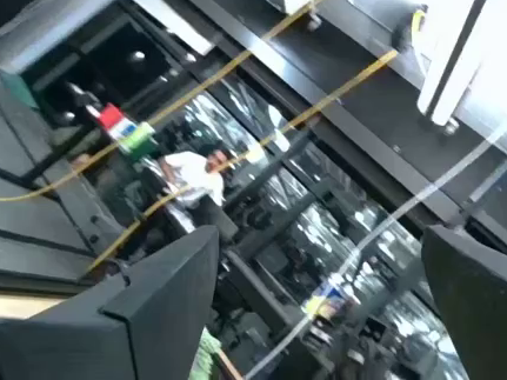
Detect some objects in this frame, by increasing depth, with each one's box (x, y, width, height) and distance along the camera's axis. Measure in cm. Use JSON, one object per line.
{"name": "red box", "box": [98, 104, 26, 27], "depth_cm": 238.3}
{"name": "black metal stand", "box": [224, 131, 88, 82], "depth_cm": 363.0}

